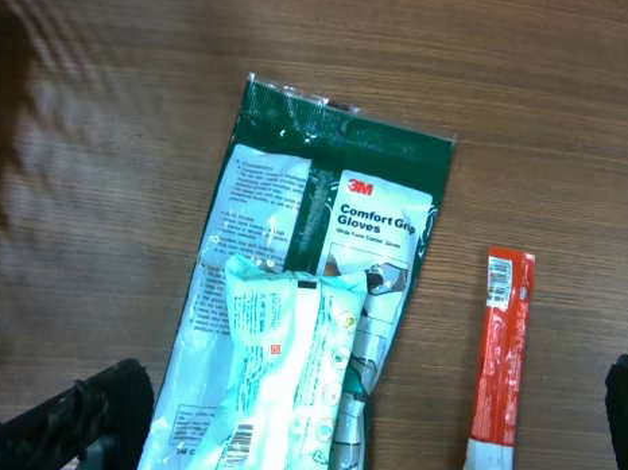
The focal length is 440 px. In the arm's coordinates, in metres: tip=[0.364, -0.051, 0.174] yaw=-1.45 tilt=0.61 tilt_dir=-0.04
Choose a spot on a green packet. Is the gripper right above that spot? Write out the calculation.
Green packet: pixel (329, 193)
Going straight down, the gripper lands at: (347, 327)
Error right in the picture ≈ -0.012 m
Error up in the picture ≈ 0.080 m
Picture right, in the arm's axes = (cos(yaw), sin(yaw)) = (cos(-1.45), sin(-1.45)) = (0.121, -0.993)
Picture up, in the arm's axes = (-sin(yaw), cos(yaw)) = (0.993, 0.121)
Move = error right · picture right + error up · picture up = -0.012 · (0.121, -0.993) + 0.080 · (0.993, 0.121) = (0.078, 0.022) m
Goal = tip + move = (0.364, -0.051) + (0.078, 0.022) = (0.442, -0.029) m
Length of the move = √(0.078² + 0.022²) = 0.081 m
Lined up (within 0.02 m)? 0.081 ≥ 0.02, so no
